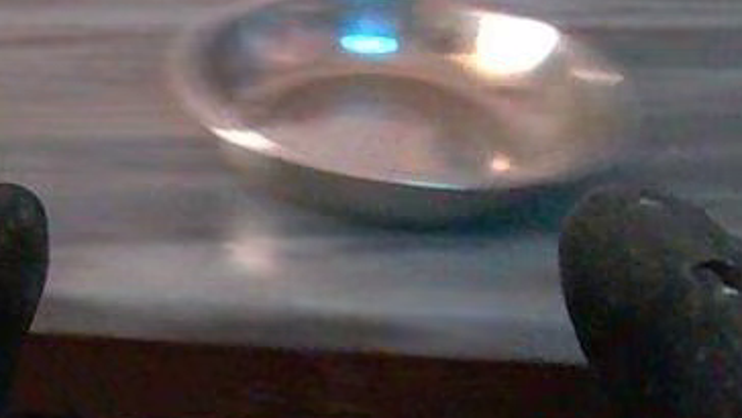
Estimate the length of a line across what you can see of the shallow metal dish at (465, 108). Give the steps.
Actual span ≈ 13.8 cm
Opposite edges: (188, 108), (630, 108)
Span in pixels = 630 - 188 = 442 px
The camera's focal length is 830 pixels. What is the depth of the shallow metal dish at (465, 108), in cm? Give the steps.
Distance from the camera = focal length * actual span / span in pixels = 830 * 13.8 / 442 = 25.9 cm
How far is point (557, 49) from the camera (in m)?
0.282
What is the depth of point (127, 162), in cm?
26.4
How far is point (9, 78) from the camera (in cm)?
30.6
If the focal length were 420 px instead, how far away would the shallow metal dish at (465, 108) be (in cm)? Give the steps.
Distance from the camera = focal length * actual span / span in pixels = 420 * 13.8 / 442 = 13.1 cm
